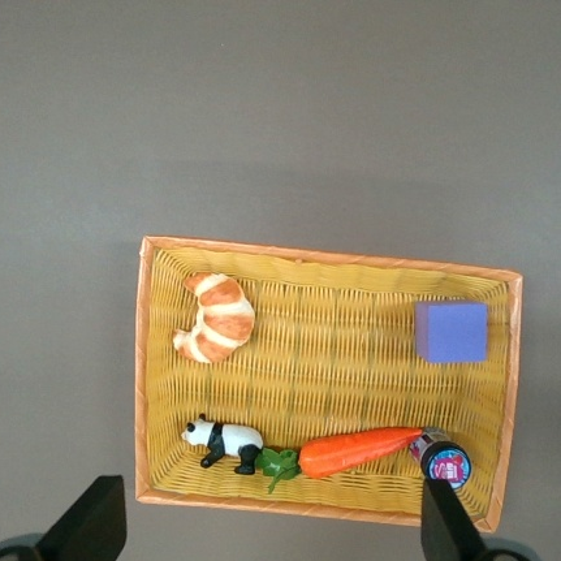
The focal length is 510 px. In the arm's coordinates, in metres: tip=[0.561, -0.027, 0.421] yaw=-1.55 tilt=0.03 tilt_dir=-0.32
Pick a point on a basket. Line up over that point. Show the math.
Basket: at (328, 365)
Going straight down, the gripper lands at: (293, 350)
Offset right in the picture ≈ 0.041 m
Offset up in the picture ≈ -0.018 m
Picture right, in the arm's axes = (cos(yaw), sin(yaw)) = (cos(-1.55), sin(-1.55)) = (0.021, -1.000)
Picture up, in the arm's axes = (-sin(yaw), cos(yaw)) = (1.000, 0.021)
Move = offset right * picture right + offset up * picture up = 0.041 * (0.021, -1.000) + (-0.018) * (1.000, 0.021) = (-0.017, -0.041) m
Goal = tip + move = (0.561, -0.027) + (-0.017, -0.041) = (0.544, -0.068) m
Length of the move = sqrt((-0.017)^2 + (-0.041)^2) = 0.044 m
Lined up before moving (within 0.02 m)? 0.044 >= 0.02, so no
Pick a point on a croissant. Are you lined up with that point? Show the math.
Croissant: at (224, 326)
Going straight down, the gripper lands at: (293, 350)
Offset right in the picture ≈ -0.069 m
Offset up in the picture ≈ 0.033 m
Picture right, in the arm's axes = (cos(yaw), sin(yaw)) = (cos(-1.55), sin(-1.55)) = (0.021, -1.000)
Picture up, in the arm's axes = (-sin(yaw), cos(yaw)) = (1.000, 0.021)
Move = offset right * picture right + offset up * picture up = -0.069 * (0.021, -1.000) + 0.033 * (1.000, 0.021) = (0.032, 0.070) m
Goal = tip + move = (0.561, -0.027) + (0.032, 0.070) = (0.593, 0.043) m
Length of the move = sqrt(0.032^2 + 0.070^2) = 0.077 m
Lined up (within 0.02 m)? 0.077 >= 0.02, so no
